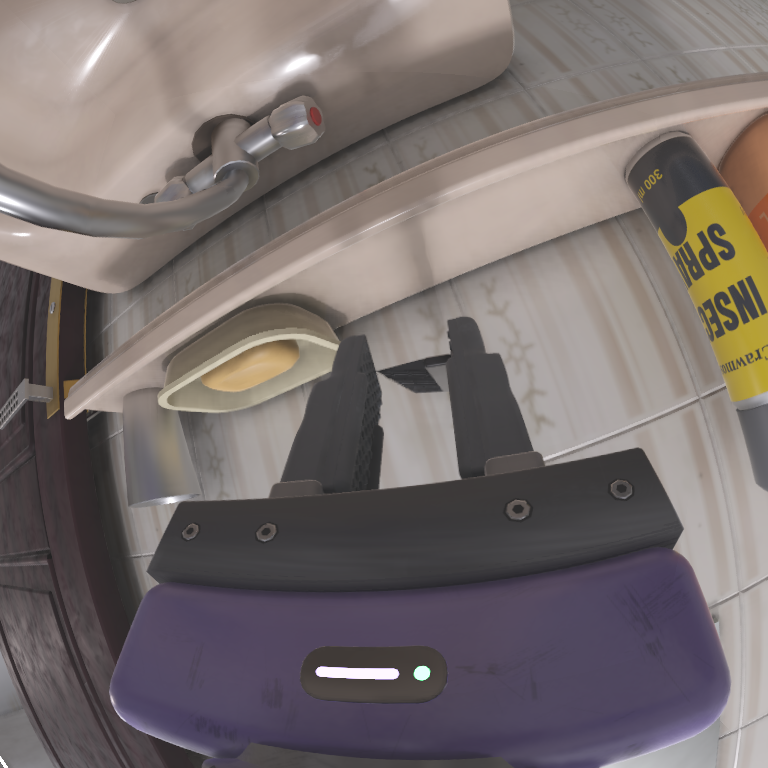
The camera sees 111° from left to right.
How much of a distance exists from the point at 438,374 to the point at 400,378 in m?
0.020

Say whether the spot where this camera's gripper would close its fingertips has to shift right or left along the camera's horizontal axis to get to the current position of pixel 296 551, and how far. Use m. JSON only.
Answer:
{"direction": "left", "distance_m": 0.026}

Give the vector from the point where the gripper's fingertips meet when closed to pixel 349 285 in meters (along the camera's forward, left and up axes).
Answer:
(0.110, 0.034, 0.057)

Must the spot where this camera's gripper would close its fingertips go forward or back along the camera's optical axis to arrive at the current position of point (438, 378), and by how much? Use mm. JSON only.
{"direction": "forward", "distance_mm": 30}

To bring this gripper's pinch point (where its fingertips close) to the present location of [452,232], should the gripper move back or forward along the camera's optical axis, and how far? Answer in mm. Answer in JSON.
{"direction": "forward", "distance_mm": 80}

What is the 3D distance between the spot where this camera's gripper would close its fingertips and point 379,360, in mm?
167

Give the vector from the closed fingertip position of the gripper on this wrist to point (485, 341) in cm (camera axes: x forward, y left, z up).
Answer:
(13.8, -6.5, 2.2)

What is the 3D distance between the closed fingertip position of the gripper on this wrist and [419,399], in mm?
153

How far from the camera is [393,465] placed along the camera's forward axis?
304 mm

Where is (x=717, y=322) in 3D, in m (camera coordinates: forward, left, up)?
(0.162, -0.182, 0.034)

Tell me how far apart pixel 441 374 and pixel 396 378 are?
0.066 feet

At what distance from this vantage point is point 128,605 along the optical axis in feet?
1.344

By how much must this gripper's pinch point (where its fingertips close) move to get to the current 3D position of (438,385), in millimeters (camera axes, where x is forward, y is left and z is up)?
(70, -20, -11)

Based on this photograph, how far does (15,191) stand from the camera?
10.7 cm

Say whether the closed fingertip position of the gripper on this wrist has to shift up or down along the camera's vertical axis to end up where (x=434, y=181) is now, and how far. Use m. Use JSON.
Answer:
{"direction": "up", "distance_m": 0.091}

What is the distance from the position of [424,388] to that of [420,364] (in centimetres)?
9.7

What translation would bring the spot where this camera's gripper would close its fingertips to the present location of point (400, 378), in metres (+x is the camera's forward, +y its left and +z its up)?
(0.026, 0.004, -0.008)

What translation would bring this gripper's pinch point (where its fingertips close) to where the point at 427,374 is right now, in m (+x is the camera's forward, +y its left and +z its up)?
(0.012, -0.007, -0.006)

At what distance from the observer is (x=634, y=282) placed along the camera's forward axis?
0.253m

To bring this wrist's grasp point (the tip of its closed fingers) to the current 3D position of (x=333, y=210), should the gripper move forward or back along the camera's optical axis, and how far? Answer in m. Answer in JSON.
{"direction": "forward", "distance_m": 0.052}
